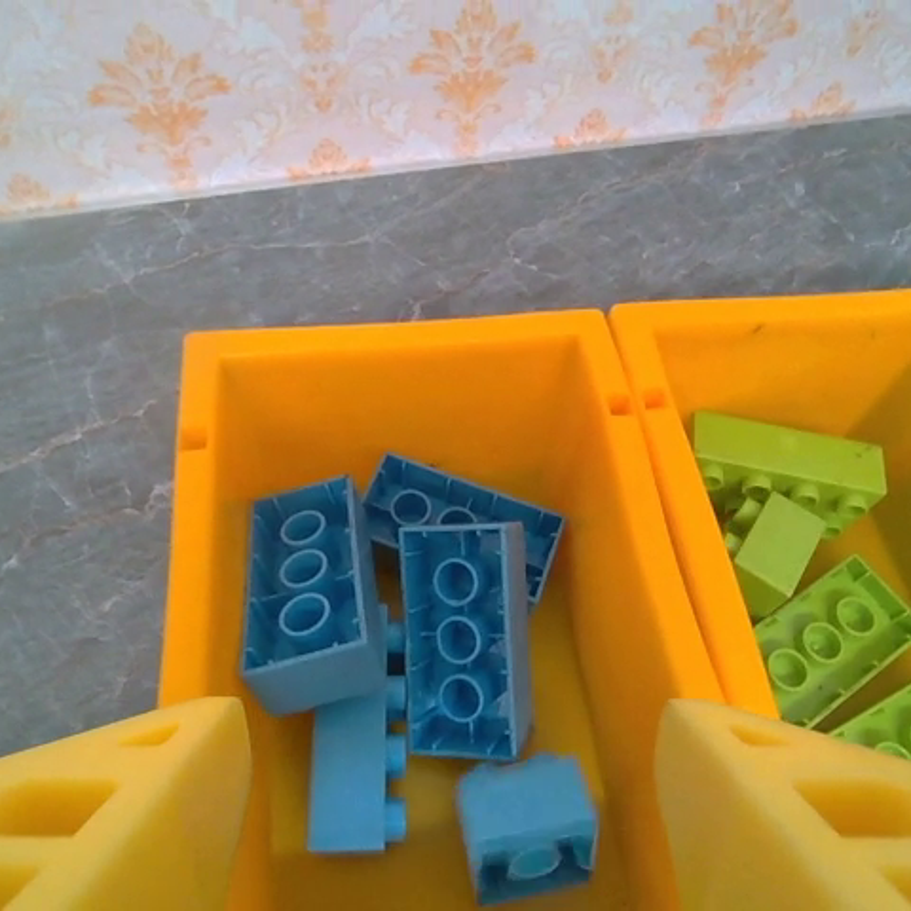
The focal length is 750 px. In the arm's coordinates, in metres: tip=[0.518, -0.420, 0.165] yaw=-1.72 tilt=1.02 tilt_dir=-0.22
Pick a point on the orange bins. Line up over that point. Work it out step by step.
Orange bins: pixel (414, 371)
Going straight down, the gripper lands at: (412, 829)
Error right in the image ≈ -0.003 m
Error up in the image ≈ 0.114 m
Image right, in the arm's axes = (cos(yaw), sin(yaw)) = (cos(-1.72), sin(-1.72)) = (-0.149, -0.989)
Image up, in the arm's axes = (-sin(yaw), cos(yaw)) = (0.989, -0.149)
Move = error right × image right + error up × image up = -0.003 × (-0.149, -0.989) + 0.114 × (0.989, -0.149) = (0.113, -0.014) m
Goal = tip + move = (0.518, -0.420) + (0.113, -0.014) = (0.631, -0.434) m
Distance to move = √(0.113² + (-0.014)²) = 0.114 m
Already lined up (within 0.02 m)? 0.114 ≥ 0.02, so no
